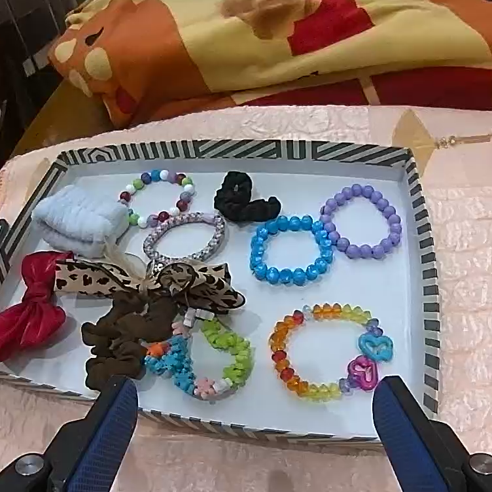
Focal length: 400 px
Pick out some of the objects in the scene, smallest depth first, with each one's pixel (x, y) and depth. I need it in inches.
- colorful beaded bracelet: [375, 346], 9.3 in
- colorful beaded bracelet: [171, 358], 9.6 in
- leopard print bow: [206, 287], 9.7 in
- blue beaded bracelet: [298, 277], 10.7 in
- purple beaded bracelet: [393, 239], 11.0 in
- white fluffy scrunchie: [75, 220], 11.7 in
- black scrunchie: [232, 200], 11.9 in
- colorful beaded bracelet: [187, 192], 13.0 in

